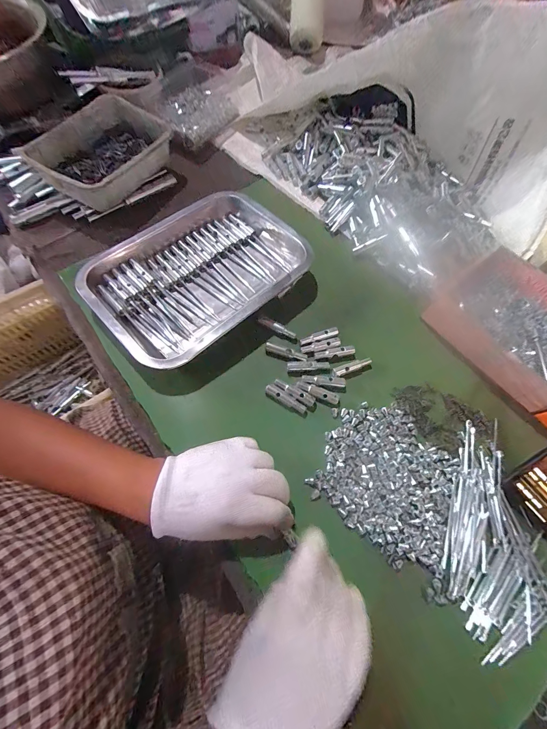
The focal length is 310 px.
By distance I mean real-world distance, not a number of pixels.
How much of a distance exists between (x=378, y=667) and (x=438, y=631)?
0.063 m

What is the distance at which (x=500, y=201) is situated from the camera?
19.00 inches

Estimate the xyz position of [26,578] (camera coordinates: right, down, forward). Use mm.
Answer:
(-156, 135, 193)

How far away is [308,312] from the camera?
0.405m

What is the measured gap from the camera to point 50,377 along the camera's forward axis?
0.908 m

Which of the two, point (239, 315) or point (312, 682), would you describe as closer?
point (312, 682)

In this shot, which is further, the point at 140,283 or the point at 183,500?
the point at 140,283

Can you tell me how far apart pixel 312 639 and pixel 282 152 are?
0.632 metres

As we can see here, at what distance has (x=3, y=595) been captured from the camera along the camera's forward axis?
0.187 m

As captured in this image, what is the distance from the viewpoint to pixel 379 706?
261mm

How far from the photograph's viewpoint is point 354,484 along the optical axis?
1.037 feet

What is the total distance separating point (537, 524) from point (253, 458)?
0.295m

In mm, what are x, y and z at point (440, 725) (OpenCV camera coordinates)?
(136, 295, 249)

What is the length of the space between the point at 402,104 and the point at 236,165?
304mm

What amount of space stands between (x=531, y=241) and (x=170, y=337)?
20.89 inches

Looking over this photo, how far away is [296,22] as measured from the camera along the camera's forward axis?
2.114 ft

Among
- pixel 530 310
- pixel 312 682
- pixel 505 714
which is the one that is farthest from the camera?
pixel 530 310

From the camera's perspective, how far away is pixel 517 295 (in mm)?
405

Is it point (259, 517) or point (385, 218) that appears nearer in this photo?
point (259, 517)

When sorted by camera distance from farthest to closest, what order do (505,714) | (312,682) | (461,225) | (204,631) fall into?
1. (461,225)
2. (204,631)
3. (505,714)
4. (312,682)

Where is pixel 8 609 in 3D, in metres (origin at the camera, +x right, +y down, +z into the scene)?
(-0.162, 0.149, 0.186)

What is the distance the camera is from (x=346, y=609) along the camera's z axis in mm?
230
